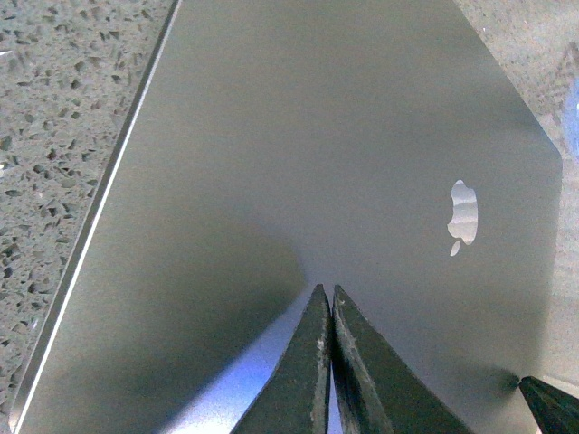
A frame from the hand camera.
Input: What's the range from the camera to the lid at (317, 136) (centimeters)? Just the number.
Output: 10.9
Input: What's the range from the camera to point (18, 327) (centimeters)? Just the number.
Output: 7.4
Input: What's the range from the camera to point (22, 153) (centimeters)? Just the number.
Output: 7.7
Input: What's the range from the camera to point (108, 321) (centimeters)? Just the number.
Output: 7.6
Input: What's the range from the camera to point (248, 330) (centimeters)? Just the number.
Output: 9.7
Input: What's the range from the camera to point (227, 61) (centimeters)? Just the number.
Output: 9.1
